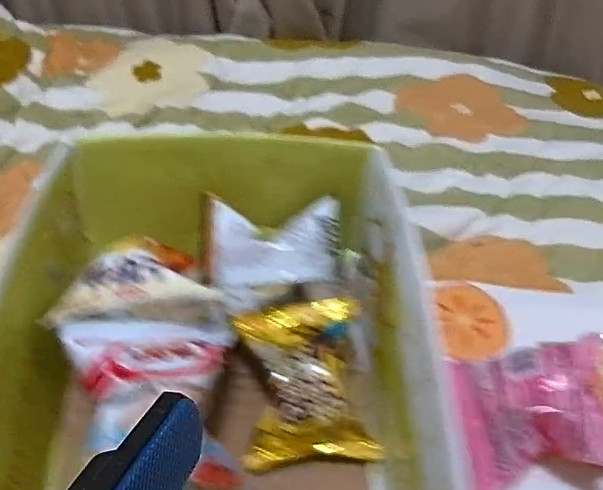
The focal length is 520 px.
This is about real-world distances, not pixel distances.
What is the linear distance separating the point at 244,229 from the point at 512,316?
24.4 centimetres

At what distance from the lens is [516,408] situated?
30.4cm

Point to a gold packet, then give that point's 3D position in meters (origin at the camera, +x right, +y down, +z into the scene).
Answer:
[302,388], at (-0.001, 0.088, 0.314)

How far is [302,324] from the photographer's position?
13.64 inches

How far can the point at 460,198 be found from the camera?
2.738 feet

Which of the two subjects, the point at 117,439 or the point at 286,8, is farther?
the point at 286,8

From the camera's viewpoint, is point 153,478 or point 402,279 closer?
point 153,478

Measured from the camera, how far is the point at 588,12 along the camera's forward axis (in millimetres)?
1209

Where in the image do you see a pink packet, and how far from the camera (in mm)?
(529, 413), 297 mm

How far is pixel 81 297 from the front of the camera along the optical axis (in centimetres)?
31.5

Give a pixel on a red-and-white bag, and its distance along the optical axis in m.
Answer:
(142, 354), 0.298 m

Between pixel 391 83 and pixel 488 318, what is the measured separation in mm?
787

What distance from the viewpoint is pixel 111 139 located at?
1.233 ft

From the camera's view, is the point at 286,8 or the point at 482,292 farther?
the point at 286,8

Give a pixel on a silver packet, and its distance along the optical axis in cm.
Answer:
[277, 254], 35.7 cm

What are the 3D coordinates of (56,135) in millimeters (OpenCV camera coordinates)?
(-484, -208, 918)

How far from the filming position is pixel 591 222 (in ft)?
2.623

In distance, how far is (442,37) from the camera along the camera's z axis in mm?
1311

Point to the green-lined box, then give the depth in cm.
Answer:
[411,279], 30.4 cm

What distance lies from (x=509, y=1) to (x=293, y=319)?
129.5 centimetres

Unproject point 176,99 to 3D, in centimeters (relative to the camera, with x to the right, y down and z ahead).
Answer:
(-26.4, -29.3, 101.8)

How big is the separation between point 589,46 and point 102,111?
4.261ft
